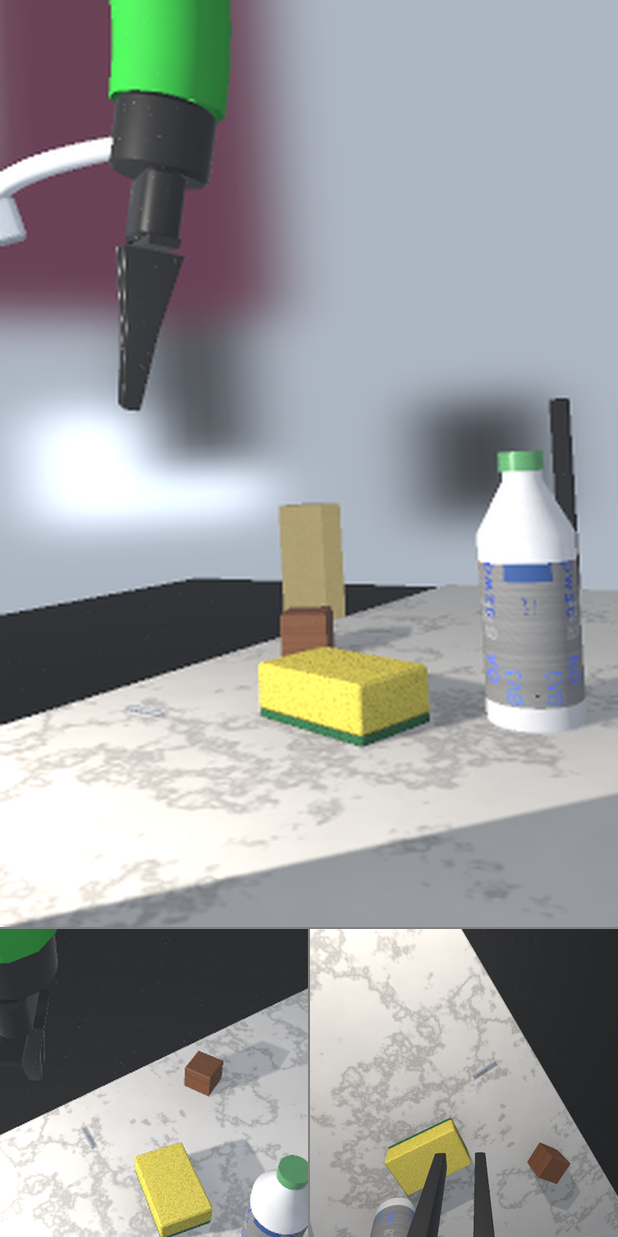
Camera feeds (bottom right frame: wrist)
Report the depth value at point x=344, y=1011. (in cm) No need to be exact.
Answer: 29cm
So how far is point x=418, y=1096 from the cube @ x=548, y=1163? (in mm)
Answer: 232mm
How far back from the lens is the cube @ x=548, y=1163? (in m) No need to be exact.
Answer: 0.36m
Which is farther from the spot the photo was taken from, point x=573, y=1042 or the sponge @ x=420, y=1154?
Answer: Point x=573, y=1042
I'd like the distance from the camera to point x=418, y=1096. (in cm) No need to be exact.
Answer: 34cm
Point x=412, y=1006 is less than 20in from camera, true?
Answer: Yep
